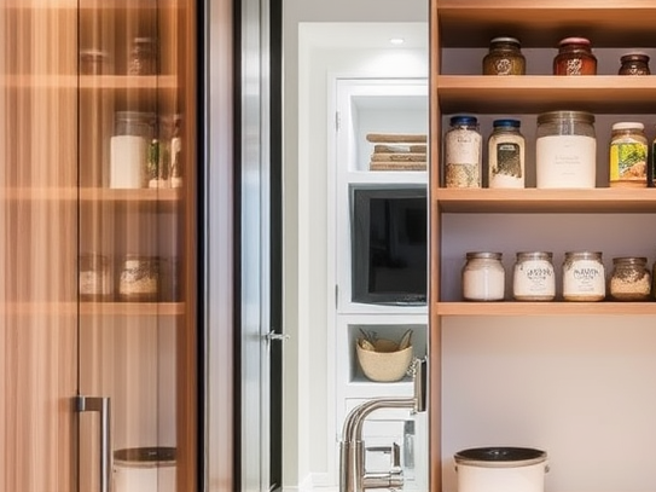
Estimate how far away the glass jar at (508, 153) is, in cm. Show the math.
Opposite edges: (506, 117), (506, 189)
Real span ~ 15.9 cm
Span in the image = 189 - 117 = 72 px
Focal length ~ 1240 px
Depth = focal length * real span / span in the image = 1240 * 15.9 / 72 = 273.8 cm
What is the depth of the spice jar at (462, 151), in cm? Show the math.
Opposite edges: (463, 114), (462, 189)
Real span ~ 16.3 cm
Span in the image = sqrt((463 - 462)**2 + (189 - 114)**2) = 75 px
Depth = focal length * real span / span in the image = 1240 * 16.3 / 75 = 269.5 cm
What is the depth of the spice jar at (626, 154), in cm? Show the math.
Opposite edges: (629, 119), (629, 188)
Real span ~ 15.1 cm
Span in the image = 188 - 119 = 69 px
Depth = focal length * real span / span in the image = 1240 * 15.1 / 69 = 271.4 cm
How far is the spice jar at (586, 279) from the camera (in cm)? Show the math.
Opposite edges: (584, 251), (584, 302)
Real span ~ 11.3 cm
Span in the image = 302 - 251 = 51 px
Depth = focal length * real span / span in the image = 1240 * 11.3 / 51 = 274.7 cm
